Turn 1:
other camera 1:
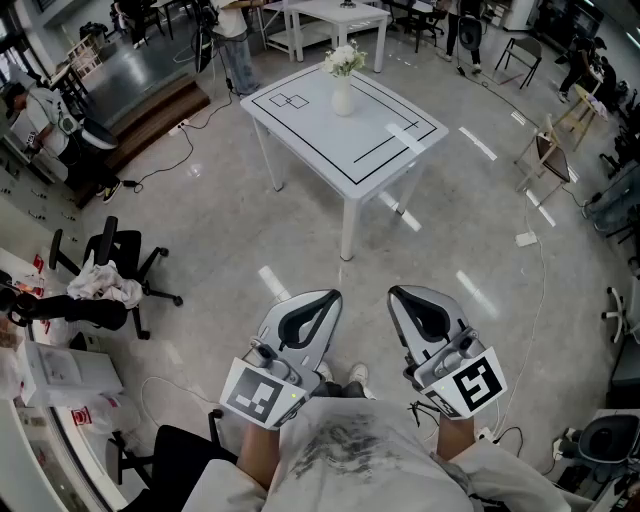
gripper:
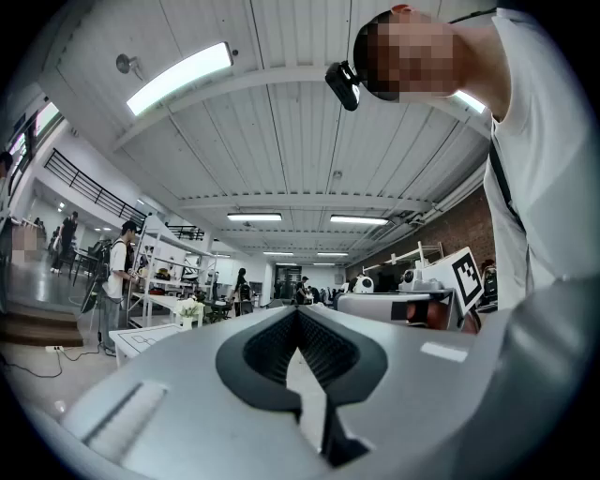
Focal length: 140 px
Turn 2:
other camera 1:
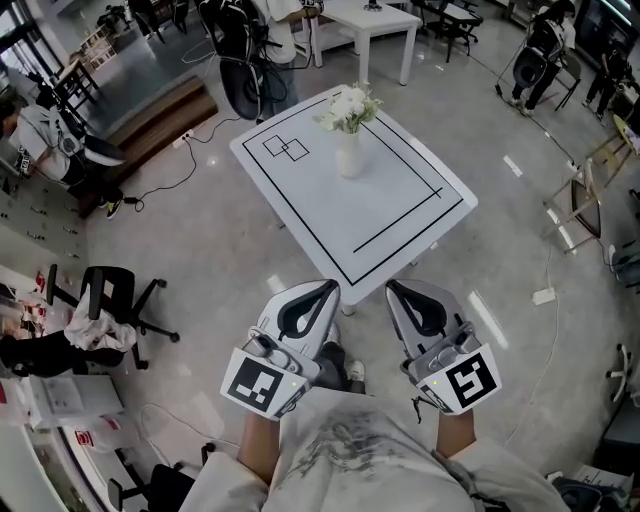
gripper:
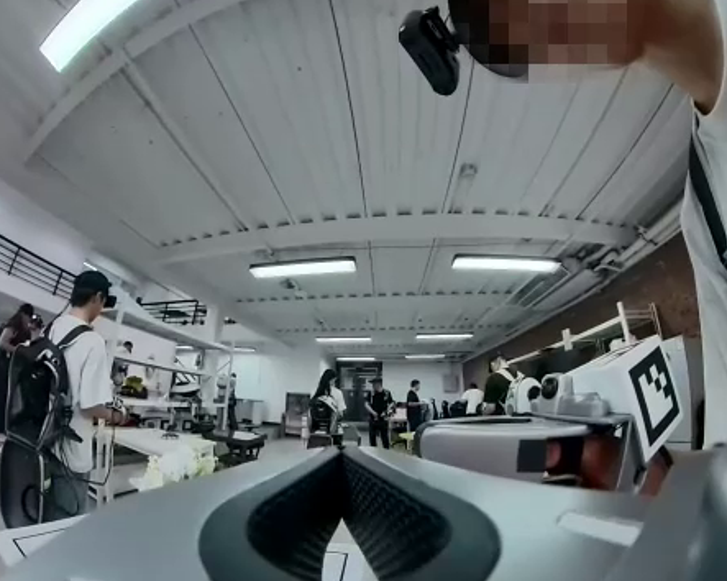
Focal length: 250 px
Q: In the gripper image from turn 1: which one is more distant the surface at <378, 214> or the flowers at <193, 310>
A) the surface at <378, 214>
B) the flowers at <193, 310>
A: A)
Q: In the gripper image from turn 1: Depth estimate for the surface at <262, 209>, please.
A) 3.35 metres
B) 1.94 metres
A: A)
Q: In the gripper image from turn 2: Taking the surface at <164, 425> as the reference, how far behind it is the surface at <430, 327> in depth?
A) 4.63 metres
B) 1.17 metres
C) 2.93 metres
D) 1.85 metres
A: C)
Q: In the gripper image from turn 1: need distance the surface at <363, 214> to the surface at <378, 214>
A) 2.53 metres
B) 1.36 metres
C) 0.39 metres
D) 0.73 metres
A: C)
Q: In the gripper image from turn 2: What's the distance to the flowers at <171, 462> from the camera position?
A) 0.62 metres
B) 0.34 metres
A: B)
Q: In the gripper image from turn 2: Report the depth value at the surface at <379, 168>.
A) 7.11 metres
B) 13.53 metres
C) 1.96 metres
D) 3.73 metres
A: C)
